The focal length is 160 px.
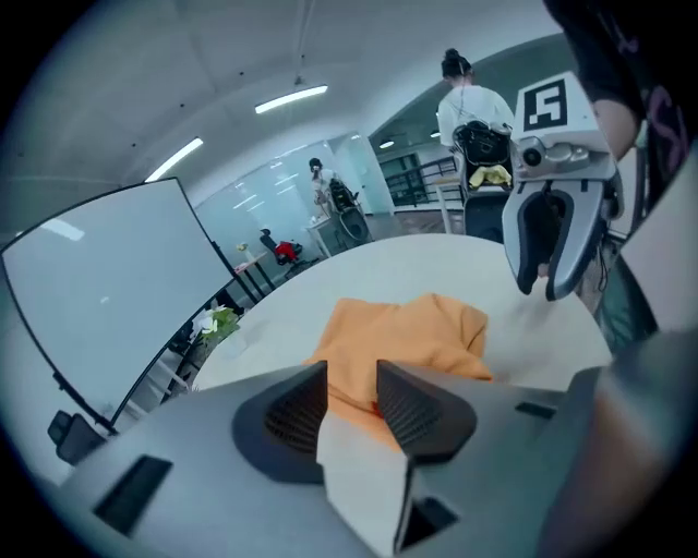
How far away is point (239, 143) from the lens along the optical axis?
2.461 metres

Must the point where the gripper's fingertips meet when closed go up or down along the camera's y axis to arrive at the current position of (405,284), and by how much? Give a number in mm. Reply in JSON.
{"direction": "up", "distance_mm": 45}

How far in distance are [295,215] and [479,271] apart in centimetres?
374.9

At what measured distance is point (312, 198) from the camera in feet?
11.251

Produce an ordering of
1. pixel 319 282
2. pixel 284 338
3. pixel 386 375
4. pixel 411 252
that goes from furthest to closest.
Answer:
pixel 319 282, pixel 411 252, pixel 284 338, pixel 386 375

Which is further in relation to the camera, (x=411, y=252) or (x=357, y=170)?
(x=357, y=170)

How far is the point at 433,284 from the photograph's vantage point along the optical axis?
12.68 inches

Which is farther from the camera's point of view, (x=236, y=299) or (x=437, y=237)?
(x=236, y=299)

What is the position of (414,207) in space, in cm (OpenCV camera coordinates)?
(157.6, -178.2, 360.9)

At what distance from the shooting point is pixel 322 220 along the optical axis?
2.654 m

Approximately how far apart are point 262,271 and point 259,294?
739 millimetres

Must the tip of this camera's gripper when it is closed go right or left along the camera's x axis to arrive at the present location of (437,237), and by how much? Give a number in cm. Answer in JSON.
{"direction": "right", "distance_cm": 28.0}

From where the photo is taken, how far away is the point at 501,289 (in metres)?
0.228

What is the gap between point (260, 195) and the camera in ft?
9.909

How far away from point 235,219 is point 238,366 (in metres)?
3.722

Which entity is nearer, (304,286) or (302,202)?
(304,286)

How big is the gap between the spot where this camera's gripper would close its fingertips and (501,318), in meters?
0.232

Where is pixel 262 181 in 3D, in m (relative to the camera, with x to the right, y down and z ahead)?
(-1.855, -2.134, 2.940)

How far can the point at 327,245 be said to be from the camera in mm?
3773

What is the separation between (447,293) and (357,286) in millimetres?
237

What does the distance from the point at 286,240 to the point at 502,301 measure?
150.08 inches

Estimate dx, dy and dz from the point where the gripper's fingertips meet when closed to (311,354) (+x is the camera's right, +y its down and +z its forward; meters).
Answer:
(-0.084, 0.093, 0.196)

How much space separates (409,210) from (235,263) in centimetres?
427.0

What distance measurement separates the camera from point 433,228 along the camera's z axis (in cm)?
241.6

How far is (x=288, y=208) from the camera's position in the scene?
331.5 centimetres

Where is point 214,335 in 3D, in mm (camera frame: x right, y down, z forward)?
(-344, 137, 338)

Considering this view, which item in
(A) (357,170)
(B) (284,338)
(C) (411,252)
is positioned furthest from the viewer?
(A) (357,170)
